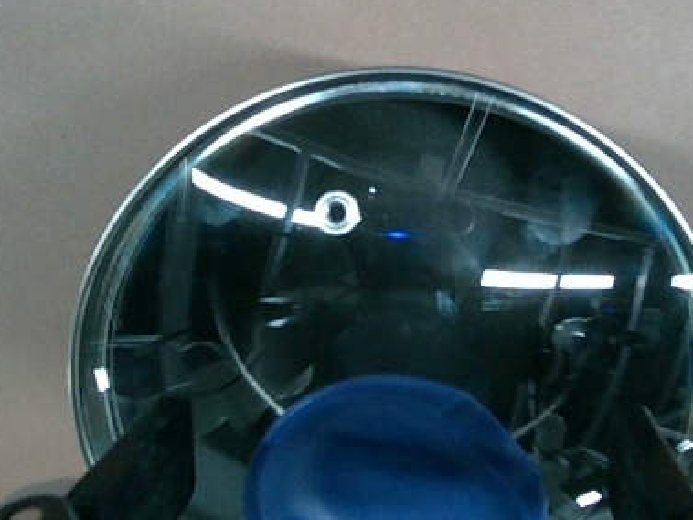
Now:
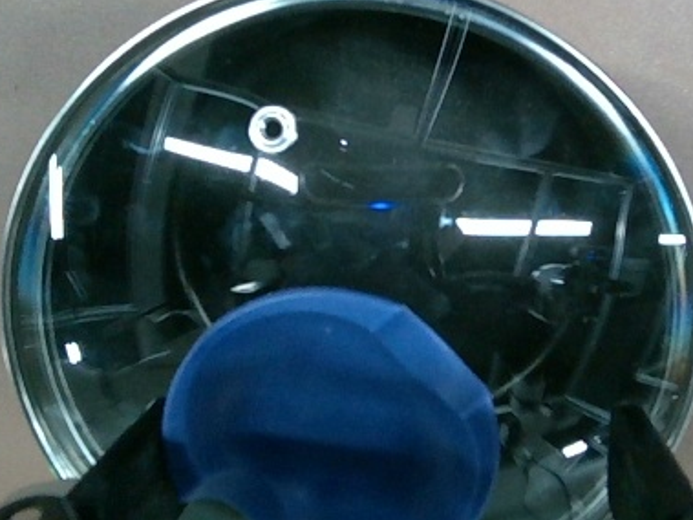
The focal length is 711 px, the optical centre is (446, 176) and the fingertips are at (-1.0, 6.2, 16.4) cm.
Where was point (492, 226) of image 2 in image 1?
[518, 278]
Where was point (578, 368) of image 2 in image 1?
[595, 420]
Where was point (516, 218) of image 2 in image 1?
[541, 272]
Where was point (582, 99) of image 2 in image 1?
[602, 169]
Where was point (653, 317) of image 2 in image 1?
[669, 368]
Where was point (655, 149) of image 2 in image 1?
[672, 215]
